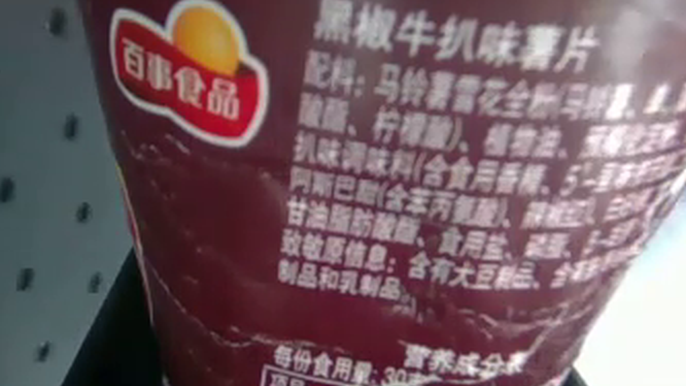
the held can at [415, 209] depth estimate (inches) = 1.8
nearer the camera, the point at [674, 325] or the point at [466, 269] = point at [466, 269]
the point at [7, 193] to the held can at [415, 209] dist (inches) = 4.2
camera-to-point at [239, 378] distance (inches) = 2.3
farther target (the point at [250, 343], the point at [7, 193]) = point at [7, 193]
